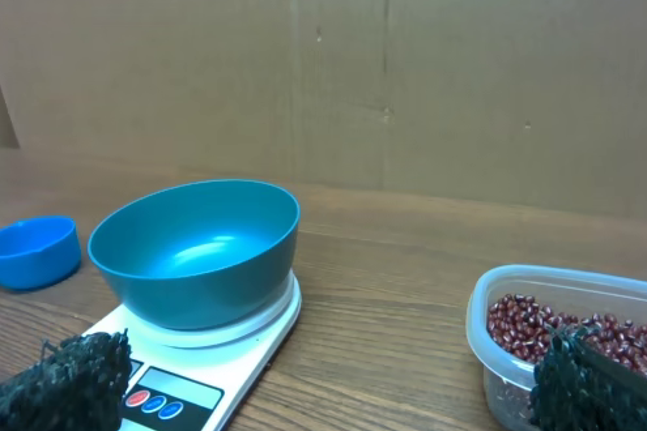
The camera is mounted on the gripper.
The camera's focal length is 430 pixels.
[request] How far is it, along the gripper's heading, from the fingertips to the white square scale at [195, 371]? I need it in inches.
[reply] approximately 6.1 inches
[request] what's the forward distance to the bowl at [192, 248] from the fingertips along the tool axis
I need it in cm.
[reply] approximately 29.0 centimetres
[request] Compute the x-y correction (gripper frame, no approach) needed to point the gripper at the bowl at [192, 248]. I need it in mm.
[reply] left by 147 millimetres, down by 147 millimetres
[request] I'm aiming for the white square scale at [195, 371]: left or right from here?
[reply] left
